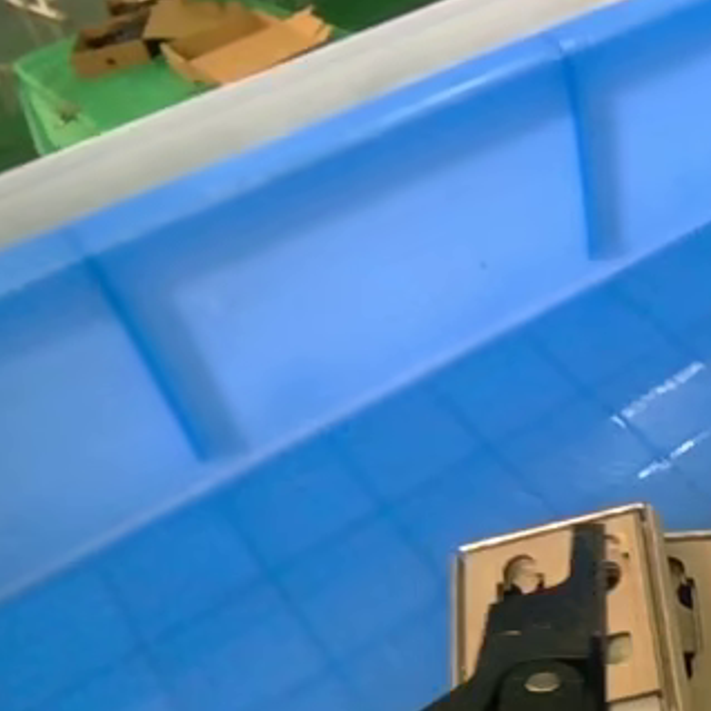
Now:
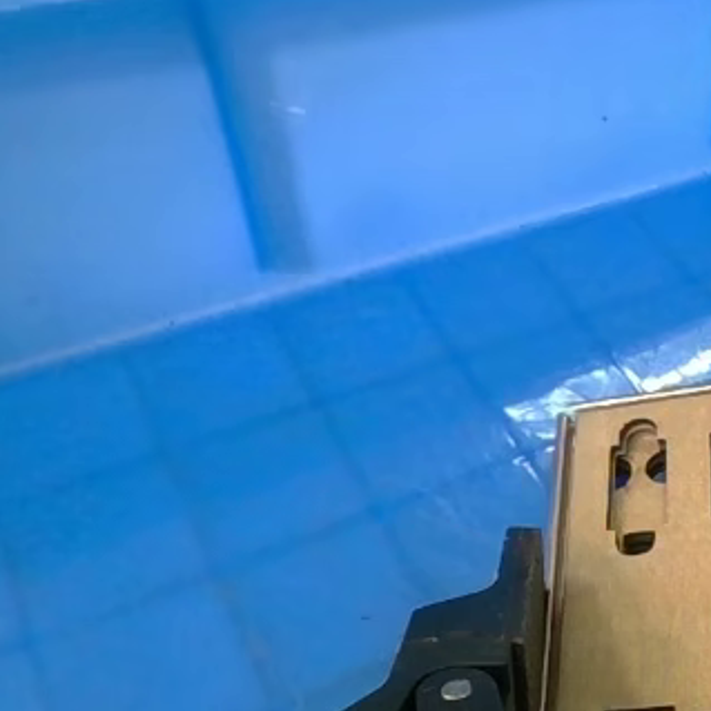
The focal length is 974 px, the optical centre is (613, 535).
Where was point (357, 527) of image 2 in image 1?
[317, 684]
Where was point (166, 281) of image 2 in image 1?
[118, 491]
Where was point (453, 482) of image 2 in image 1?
[395, 626]
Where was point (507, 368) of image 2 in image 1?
[430, 510]
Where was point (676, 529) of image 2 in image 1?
hidden
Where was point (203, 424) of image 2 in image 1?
[171, 613]
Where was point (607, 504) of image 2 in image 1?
hidden
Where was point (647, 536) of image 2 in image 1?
hidden
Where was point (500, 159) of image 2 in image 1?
[394, 321]
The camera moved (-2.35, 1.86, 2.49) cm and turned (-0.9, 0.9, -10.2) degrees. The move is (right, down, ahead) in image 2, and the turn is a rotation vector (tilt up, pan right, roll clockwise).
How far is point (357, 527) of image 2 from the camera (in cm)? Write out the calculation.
Same point in image 1: (317, 684)
Lens distortion: small
Corrected for the turn = (317, 684) rotated by (0.9, -0.9, 10.2) degrees = (280, 613)
Parallax in y = 613 - 527 = 86 px
Pixels from centre = 613 - 535 = 78 px
Depth = (focal length * move down - pixels from centre * move ahead) / parallax = (974 * 1.86 - 78 * 2.49) / 86 = (1811.64 - 194.22) / 86 = 1617.42 / 86 = 18.8 cm
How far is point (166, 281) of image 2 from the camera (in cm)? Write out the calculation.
Same point in image 1: (118, 491)
Lens distortion: small
Corrected for the turn = (118, 491) rotated by (0.9, -0.9, 10.2) degrees = (115, 386)
Parallax in y = 386 - 281 = 105 px
Pixels from centre = 386 - 535 = -149 px
Depth = (focal length * move down - pixels from centre * move ahead) / parallax = (974 * 1.86 - (-149) * 2.49) / 105 = (1811.64 - (-371.01)) / 105 = 2182.65 / 105 = 20.8 cm
